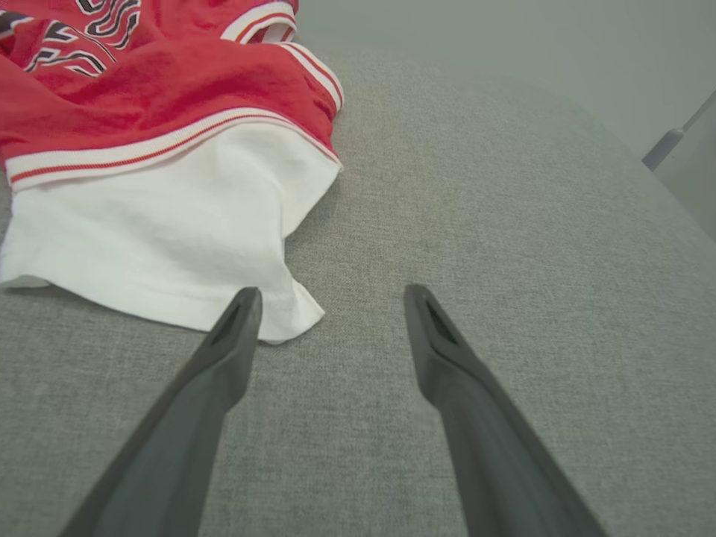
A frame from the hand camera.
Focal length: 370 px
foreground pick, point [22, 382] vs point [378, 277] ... Point [22, 382].
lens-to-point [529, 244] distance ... 22 centimeters.
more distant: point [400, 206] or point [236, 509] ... Point [400, 206].
